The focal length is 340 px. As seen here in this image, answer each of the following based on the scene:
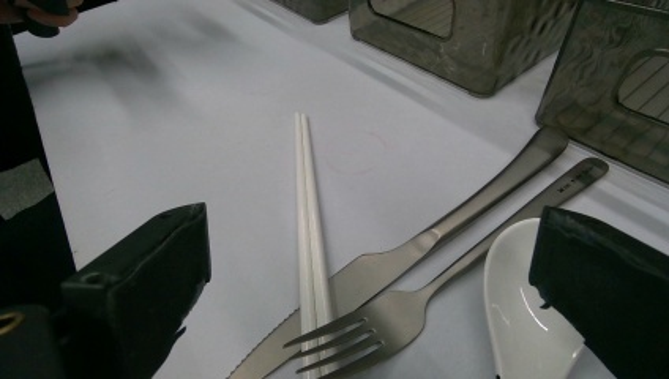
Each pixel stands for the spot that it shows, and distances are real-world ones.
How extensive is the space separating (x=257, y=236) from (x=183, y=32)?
30.8cm

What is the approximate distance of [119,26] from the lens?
1.394ft

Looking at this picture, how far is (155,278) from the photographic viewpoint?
2.45 inches

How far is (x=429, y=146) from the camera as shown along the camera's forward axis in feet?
0.703

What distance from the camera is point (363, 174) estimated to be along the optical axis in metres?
0.206

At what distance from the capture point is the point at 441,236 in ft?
0.556

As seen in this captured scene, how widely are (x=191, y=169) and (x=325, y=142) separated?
92 millimetres

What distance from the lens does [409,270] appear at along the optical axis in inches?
6.38

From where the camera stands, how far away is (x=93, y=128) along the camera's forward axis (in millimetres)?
280

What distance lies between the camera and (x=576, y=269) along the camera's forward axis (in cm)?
7.5

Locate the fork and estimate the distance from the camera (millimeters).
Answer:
[379, 324], 146 millimeters

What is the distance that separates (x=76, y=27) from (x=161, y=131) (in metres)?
0.316

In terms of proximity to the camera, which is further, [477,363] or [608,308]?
[477,363]

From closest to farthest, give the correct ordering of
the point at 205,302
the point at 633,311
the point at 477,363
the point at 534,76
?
the point at 633,311, the point at 477,363, the point at 205,302, the point at 534,76

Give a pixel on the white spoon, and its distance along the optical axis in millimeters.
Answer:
[516, 308], 144 millimeters

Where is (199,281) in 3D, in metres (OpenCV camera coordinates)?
(-0.031, 0.021, 0.078)

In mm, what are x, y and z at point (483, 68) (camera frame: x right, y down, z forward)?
(97, -78, 222)

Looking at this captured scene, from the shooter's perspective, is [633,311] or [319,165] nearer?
[633,311]

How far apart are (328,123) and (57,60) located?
0.347 m
